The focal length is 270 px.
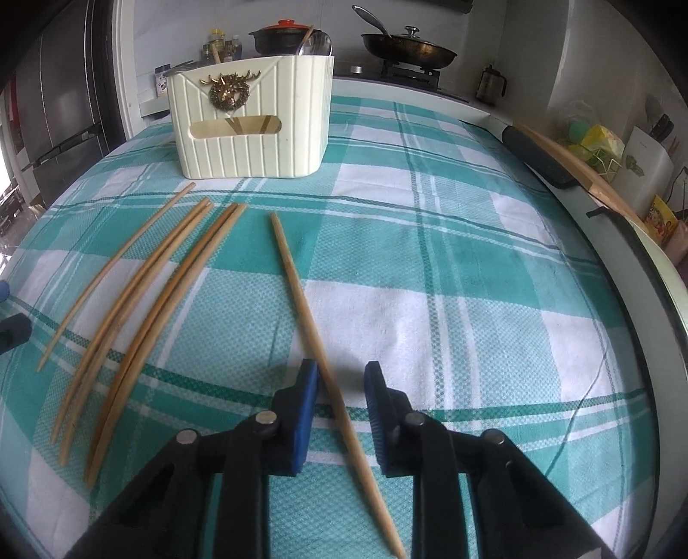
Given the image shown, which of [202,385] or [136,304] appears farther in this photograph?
[136,304]

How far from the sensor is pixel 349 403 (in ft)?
0.394

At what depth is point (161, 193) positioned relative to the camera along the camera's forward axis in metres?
0.223

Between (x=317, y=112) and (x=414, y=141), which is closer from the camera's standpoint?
(x=317, y=112)

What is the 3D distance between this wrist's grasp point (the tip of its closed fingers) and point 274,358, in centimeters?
3.5

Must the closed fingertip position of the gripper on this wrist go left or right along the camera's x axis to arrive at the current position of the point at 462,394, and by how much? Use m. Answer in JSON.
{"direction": "right", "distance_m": 0.065}

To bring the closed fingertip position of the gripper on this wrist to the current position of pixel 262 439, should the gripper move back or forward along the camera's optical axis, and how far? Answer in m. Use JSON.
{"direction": "back", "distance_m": 0.062}

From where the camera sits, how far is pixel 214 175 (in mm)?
236

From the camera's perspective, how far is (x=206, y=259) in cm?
16.7

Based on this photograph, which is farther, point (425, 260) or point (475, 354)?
point (425, 260)

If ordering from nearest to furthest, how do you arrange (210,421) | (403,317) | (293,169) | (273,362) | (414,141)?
(210,421), (273,362), (403,317), (293,169), (414,141)

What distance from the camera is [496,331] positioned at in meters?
0.150

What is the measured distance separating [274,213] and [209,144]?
0.114m

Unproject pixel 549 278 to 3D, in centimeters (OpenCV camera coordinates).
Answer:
(19.5, -1.7, 18.8)

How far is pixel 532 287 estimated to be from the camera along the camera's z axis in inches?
7.04

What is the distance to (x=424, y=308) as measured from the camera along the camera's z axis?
158 millimetres

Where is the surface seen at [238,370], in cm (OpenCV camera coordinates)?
(-5.1, 3.7, 12.4)

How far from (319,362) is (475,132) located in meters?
0.642

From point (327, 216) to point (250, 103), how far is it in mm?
128

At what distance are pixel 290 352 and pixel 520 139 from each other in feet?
1.874

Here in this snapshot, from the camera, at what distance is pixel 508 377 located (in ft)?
0.427

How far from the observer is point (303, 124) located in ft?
0.651

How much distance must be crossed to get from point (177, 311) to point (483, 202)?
1.007 ft

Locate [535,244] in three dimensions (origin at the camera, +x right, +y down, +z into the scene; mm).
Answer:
(205, -55, 218)

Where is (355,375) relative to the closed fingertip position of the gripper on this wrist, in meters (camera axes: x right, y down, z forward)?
(0.007, 0.003, 0.000)

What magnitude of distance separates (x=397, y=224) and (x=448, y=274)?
0.061 meters

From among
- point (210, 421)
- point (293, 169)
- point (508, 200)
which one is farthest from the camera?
point (508, 200)
